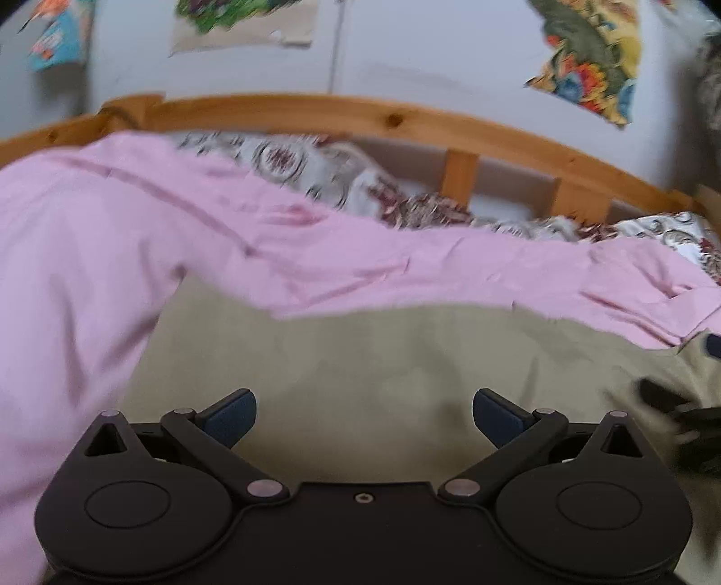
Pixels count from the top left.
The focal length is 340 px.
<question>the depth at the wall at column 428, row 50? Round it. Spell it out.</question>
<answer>forty centimetres</answer>
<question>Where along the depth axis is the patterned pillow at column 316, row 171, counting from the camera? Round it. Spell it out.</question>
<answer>thirty-nine centimetres</answer>
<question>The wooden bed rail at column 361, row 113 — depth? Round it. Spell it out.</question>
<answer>forty-one centimetres</answer>
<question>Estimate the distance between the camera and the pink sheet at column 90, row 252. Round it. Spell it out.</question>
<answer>seventeen centimetres</answer>
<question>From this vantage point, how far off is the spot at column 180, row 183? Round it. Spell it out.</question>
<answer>twenty-five centimetres</answer>
